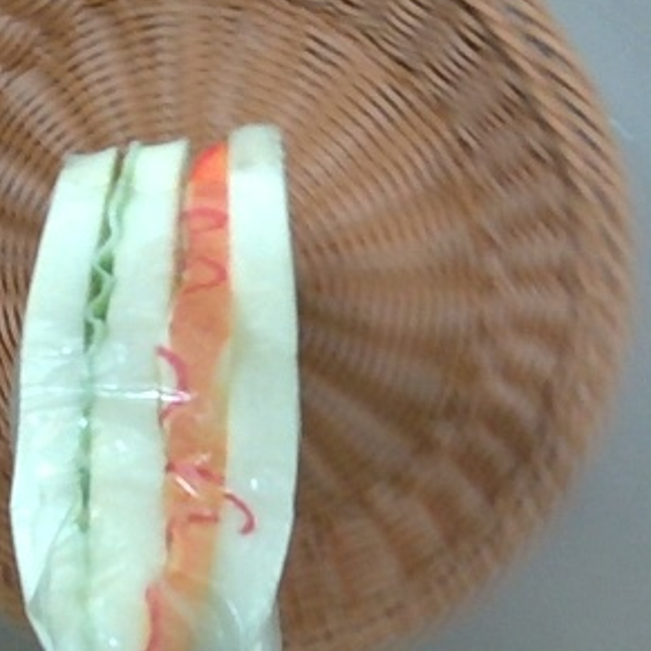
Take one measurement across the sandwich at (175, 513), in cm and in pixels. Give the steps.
Physical span ~ 5.0 cm
Edge pixels: (12, 513), (291, 513)
Span in pixels = 291 - 12 = 279 px
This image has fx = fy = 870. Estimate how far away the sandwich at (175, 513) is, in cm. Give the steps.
Distance = focal length * physical span / span in pixels = 870 * 5.0 / 279 = 15.6 cm
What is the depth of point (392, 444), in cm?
34.5
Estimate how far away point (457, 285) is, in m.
0.327
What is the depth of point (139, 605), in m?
0.143
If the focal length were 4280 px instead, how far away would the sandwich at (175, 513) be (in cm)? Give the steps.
Distance = focal length * physical span / span in pixels = 4280 * 5.0 / 279 = 76.7 cm
